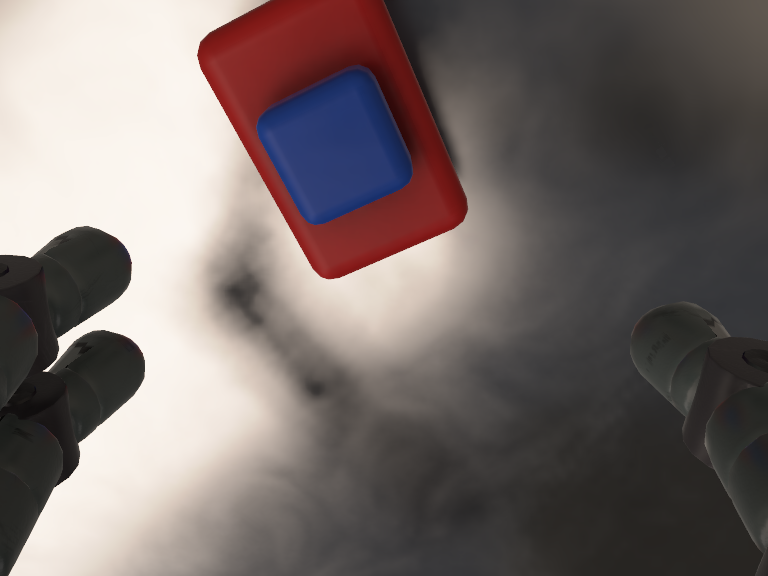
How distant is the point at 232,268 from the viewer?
0.809ft

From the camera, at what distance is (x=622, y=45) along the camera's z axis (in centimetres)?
21.2

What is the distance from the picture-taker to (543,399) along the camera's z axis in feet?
0.901

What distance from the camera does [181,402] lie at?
0.274m

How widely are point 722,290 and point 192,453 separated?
24.1cm

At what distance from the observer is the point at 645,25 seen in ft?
0.686

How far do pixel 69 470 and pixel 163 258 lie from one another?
0.143 meters

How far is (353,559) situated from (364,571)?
10mm

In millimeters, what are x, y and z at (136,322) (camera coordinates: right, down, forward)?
(-103, 14, 257)

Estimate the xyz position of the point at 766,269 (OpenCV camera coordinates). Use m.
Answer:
(0.153, -0.007, 0.248)

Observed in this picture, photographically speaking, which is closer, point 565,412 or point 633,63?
point 633,63

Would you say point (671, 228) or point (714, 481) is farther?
point (714, 481)

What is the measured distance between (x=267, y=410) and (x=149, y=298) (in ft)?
0.233

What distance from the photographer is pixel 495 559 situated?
0.317 m

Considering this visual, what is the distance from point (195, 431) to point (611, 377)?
187 mm

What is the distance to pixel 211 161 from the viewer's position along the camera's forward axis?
0.749 ft

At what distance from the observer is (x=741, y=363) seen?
0.340ft

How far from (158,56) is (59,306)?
5.46 inches

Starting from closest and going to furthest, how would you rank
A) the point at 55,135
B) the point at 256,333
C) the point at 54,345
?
1. the point at 54,345
2. the point at 55,135
3. the point at 256,333

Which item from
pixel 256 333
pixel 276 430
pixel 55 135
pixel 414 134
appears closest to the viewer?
pixel 414 134

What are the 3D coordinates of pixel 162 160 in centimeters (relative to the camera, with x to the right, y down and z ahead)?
(-8.2, -4.7, 22.8)

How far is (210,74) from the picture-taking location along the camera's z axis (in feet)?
0.617

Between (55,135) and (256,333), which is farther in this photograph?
(256,333)
